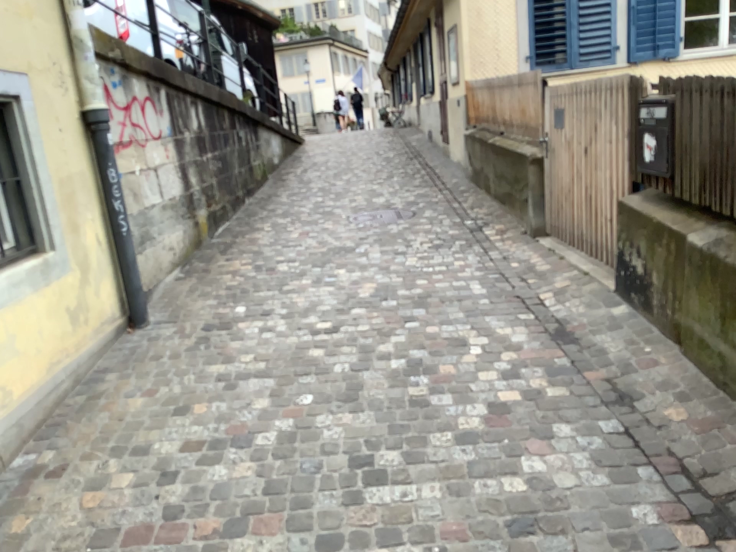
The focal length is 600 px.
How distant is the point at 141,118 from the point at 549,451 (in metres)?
3.85

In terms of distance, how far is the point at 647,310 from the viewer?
3.22 m

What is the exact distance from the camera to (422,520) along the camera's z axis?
6.58 ft

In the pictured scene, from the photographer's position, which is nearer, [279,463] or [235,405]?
[279,463]

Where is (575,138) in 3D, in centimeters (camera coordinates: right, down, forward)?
(149, -96, 418)

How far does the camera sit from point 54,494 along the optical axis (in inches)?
90.0

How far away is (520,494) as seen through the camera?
2.09 m

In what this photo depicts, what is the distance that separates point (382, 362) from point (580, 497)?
1.29 metres

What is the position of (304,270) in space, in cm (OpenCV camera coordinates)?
(-45, -5, 476)

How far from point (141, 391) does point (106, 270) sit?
3.21 feet

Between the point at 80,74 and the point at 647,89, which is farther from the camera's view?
the point at 80,74

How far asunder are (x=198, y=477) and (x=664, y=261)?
2370mm

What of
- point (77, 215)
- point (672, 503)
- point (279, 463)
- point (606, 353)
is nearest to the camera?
point (672, 503)

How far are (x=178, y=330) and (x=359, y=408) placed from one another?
5.22ft

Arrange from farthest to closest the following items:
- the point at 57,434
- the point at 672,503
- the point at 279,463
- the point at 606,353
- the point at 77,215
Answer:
the point at 77,215 → the point at 606,353 → the point at 57,434 → the point at 279,463 → the point at 672,503

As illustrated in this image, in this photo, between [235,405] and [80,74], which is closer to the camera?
[235,405]

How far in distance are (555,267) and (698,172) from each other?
5.45ft

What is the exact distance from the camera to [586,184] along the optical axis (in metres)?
4.08

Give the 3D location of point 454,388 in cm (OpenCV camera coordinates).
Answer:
(44, 53, 282)

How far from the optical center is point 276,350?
3.36m

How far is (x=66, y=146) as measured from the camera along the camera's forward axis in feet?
10.9

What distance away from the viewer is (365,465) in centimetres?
231

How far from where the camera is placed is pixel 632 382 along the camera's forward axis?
106 inches
